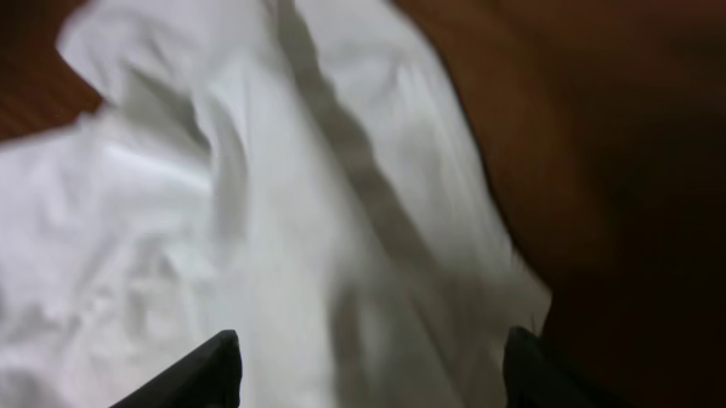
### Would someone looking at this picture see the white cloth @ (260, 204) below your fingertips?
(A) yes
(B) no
(B) no

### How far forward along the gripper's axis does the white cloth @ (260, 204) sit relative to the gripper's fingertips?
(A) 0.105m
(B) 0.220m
(A) 0.105m

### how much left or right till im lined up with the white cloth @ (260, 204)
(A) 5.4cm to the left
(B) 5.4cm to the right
(A) 5.4cm to the left

